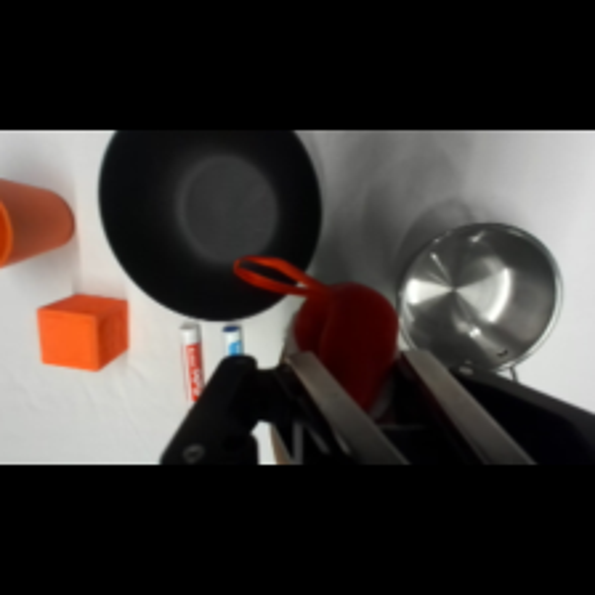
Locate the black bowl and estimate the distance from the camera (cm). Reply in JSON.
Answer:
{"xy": [211, 213], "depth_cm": 29.9}

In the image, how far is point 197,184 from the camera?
0.961 ft

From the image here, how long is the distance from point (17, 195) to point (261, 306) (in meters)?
0.209

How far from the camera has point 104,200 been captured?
0.800 feet

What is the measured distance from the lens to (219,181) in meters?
0.292

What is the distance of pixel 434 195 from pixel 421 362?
225 millimetres

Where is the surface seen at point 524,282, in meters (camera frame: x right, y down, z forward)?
(0.196, -0.016, 0.278)

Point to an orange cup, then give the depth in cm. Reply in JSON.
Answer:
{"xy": [27, 224], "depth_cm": 25.1}

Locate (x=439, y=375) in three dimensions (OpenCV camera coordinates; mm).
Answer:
(44, 23, 99)

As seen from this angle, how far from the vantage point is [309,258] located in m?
0.246

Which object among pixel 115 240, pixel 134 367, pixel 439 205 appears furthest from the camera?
pixel 134 367

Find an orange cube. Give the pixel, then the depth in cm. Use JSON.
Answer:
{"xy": [83, 330], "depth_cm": 28.5}

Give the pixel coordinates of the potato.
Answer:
[343,328]

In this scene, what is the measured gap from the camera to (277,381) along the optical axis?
10.9 cm

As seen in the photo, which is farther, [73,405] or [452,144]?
[73,405]

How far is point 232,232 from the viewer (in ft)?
0.991

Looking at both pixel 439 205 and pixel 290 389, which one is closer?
pixel 290 389

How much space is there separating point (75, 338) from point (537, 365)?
17.22 inches

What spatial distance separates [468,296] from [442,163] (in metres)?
0.121

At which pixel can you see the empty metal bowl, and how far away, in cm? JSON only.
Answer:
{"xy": [479, 293], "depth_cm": 29.6}

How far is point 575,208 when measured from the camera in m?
0.280

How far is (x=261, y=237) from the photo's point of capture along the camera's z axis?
302 millimetres
